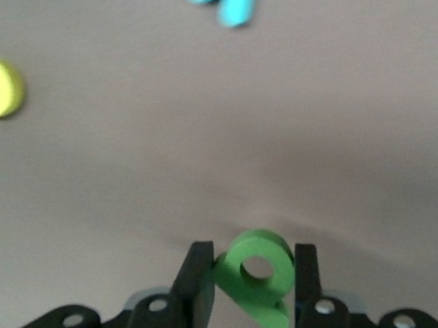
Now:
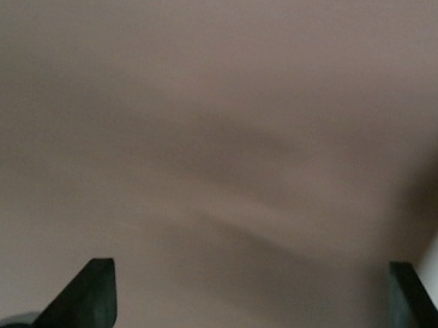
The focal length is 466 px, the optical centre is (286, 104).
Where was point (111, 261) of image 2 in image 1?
on the gripper
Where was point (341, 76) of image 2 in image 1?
out of view
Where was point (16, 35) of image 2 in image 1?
[355, 81]
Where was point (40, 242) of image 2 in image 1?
hidden
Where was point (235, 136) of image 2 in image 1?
out of view
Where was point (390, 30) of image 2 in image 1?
out of view
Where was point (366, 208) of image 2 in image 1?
out of view
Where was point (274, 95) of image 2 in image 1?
out of view
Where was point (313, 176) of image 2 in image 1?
out of view
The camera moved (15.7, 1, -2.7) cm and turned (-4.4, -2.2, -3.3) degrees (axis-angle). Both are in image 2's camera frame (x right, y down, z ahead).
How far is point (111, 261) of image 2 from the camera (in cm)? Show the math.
Match in image 1: it moves with the camera, so can't triangulate
Depth ≈ 14.8 cm
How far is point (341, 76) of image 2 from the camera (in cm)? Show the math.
Match in image 1: out of view, so can't triangulate
Depth ≈ 20.1 cm
